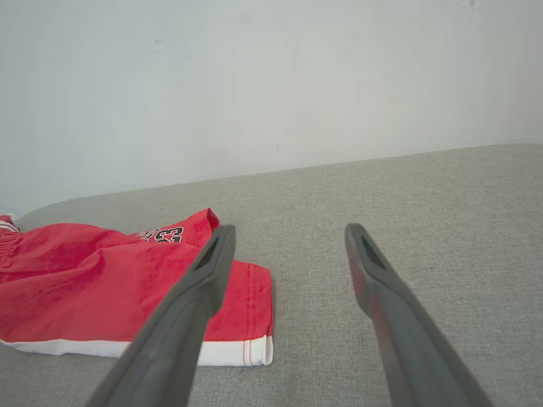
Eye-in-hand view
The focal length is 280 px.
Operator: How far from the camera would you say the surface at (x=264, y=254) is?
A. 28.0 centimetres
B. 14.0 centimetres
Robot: A. 28.0 centimetres
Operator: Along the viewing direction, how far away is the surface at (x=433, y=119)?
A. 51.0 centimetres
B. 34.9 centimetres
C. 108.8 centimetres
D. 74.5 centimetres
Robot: A. 51.0 centimetres
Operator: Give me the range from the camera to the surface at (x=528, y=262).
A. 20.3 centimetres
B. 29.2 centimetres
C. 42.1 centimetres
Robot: A. 20.3 centimetres
